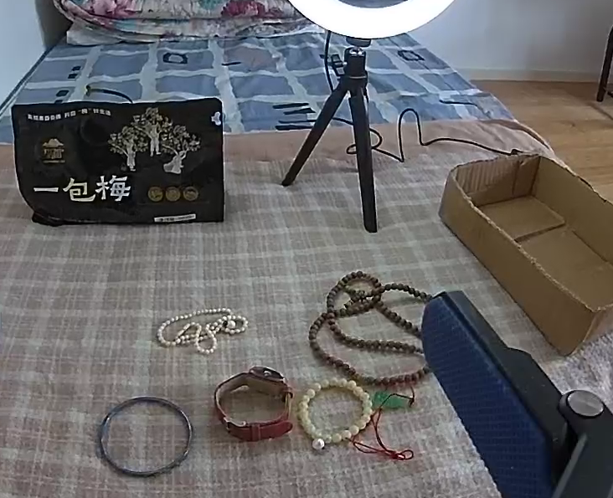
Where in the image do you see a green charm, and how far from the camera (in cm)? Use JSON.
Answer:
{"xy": [392, 403], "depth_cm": 40.6}

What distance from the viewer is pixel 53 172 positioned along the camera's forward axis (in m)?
0.513

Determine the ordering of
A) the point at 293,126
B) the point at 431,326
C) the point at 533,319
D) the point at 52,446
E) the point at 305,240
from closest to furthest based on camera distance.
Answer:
1. the point at 431,326
2. the point at 52,446
3. the point at 533,319
4. the point at 305,240
5. the point at 293,126

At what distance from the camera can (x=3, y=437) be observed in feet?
1.082

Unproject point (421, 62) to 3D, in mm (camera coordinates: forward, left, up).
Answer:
(1179, -293, 437)

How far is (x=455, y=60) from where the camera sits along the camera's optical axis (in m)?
1.950

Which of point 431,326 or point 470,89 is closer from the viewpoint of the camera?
point 431,326

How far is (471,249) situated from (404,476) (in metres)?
0.285

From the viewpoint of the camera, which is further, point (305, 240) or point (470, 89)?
point (470, 89)

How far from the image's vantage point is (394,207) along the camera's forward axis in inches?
25.03

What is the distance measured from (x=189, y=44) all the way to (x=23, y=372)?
39.93 inches

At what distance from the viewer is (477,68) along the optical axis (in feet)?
6.529

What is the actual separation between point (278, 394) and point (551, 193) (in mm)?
444

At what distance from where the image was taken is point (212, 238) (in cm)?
56.0

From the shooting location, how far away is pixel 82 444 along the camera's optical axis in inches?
13.54

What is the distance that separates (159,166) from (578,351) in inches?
18.76

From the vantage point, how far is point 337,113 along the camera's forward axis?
88.3 centimetres

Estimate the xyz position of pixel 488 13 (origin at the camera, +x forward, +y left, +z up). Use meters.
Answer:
(1.851, -0.778, 0.896)
